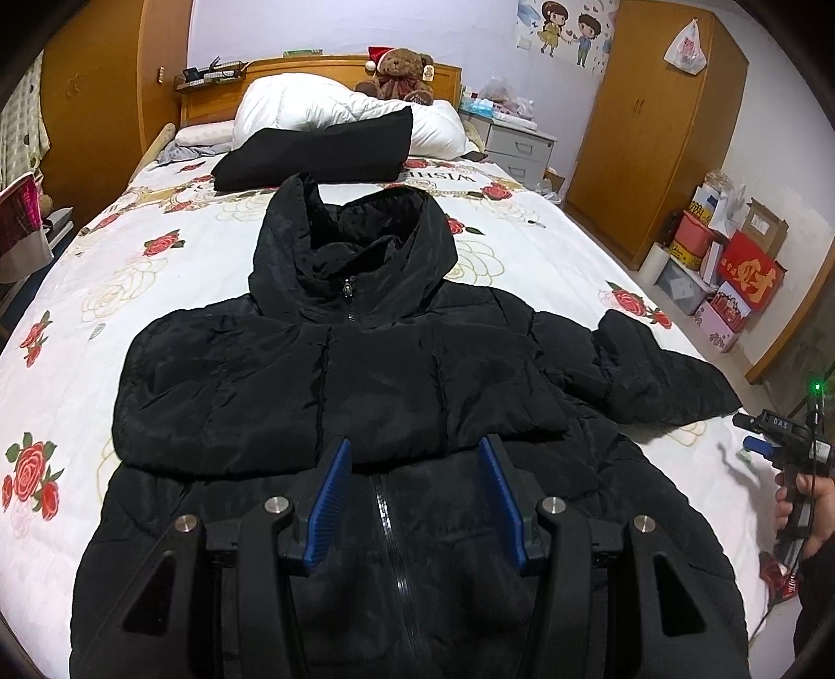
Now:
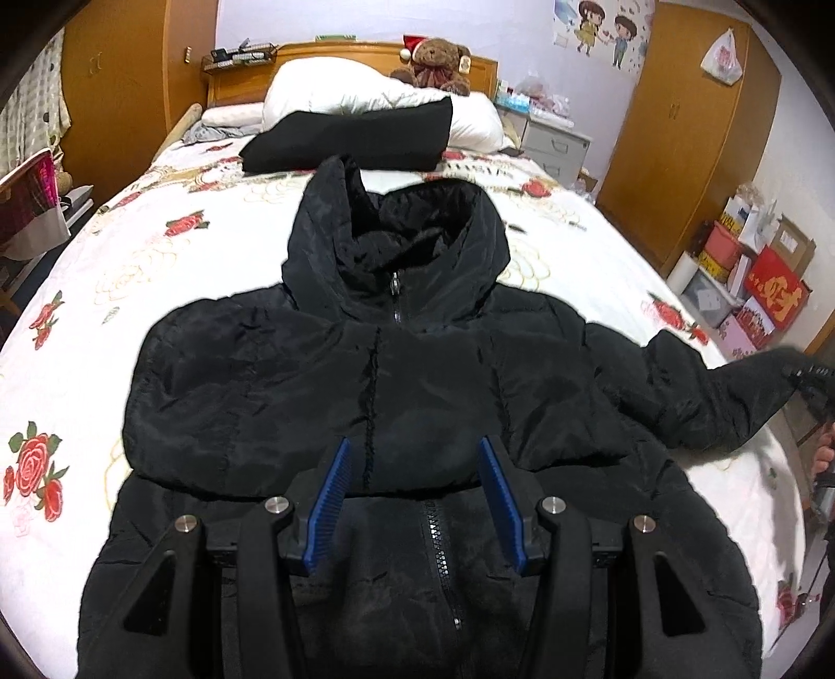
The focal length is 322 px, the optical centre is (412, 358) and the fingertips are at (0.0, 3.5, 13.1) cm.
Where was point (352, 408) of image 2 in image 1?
[306, 395]
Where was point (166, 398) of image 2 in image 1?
[149, 396]
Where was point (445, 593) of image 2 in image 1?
[390, 556]
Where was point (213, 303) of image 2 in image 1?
[188, 313]
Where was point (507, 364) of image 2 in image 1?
[447, 351]
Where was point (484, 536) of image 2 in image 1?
[425, 504]
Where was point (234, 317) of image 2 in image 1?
[206, 324]
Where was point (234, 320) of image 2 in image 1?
[206, 327]
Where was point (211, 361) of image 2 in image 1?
[187, 362]
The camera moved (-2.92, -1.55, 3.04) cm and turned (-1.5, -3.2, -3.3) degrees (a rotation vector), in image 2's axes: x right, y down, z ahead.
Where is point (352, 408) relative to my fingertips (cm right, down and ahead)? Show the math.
Match in image 1: (306, 395)
Lens distortion: too large to triangulate
Depth ≈ 20.8 cm
Right of the camera = (x - centre x) × depth / focal length = (352 - 412) × 20.8 / 322 = -3.9 cm
Down from the camera = (y - centre y) × depth / focal length = (408 - 358) × 20.8 / 322 = 3.2 cm
From the fingertips = (right, down, depth) - fingertips = (-3.9, 3.2, 20.8) - (0.0, 3.5, 13.1) = (-3.9, -0.3, 7.7) cm
Would the fingertips close on that exact spot? no
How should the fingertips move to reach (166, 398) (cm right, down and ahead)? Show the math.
Match in image 1: (149, 396)
Lens distortion: too large to triangulate
Depth ≈ 18.6 cm
Right of the camera ≈ -18.3 cm
Down from the camera ≈ 2.9 cm
From the fingertips = (right, down, depth) - fingertips = (-18.3, 2.9, 18.6) - (0.0, 3.5, 13.1) = (-18.3, -0.6, 5.5) cm
Would the fingertips close on that exact spot? no
